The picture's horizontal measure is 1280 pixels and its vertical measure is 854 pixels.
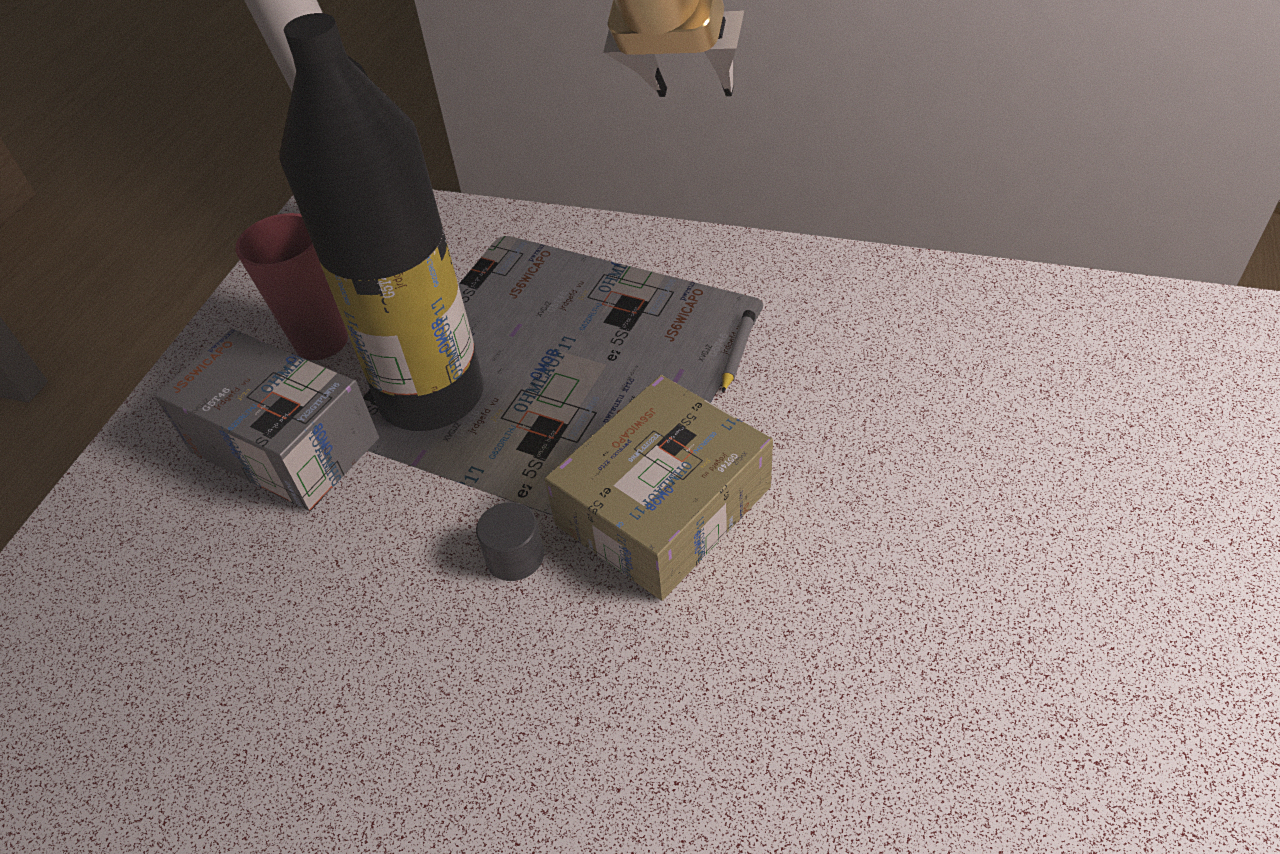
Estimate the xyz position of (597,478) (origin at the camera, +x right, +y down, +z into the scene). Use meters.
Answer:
(-0.029, 0.035, 0.676)

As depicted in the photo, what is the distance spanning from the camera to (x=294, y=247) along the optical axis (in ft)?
2.711

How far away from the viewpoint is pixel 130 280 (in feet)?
7.290

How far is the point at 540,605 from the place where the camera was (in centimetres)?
68.1

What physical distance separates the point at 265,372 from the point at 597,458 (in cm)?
26.6

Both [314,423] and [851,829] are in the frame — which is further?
[314,423]

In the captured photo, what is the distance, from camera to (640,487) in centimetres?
66.9

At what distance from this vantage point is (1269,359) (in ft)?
2.560

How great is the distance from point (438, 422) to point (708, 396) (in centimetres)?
21.3

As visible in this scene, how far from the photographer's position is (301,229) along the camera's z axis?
813 mm

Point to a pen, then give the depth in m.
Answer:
(737, 348), 0.812 m

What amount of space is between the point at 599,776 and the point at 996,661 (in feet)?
0.843

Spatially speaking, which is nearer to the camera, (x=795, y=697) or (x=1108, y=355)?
(x=795, y=697)

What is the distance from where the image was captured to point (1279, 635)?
629mm

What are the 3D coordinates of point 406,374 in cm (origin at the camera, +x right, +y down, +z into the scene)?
(-17.2, -3.9, 74.3)

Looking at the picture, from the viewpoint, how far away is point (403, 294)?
27.14 inches

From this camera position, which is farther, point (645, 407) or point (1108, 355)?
point (1108, 355)

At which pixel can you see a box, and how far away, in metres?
(660, 484), 0.669 metres

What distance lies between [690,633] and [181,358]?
51.4 cm
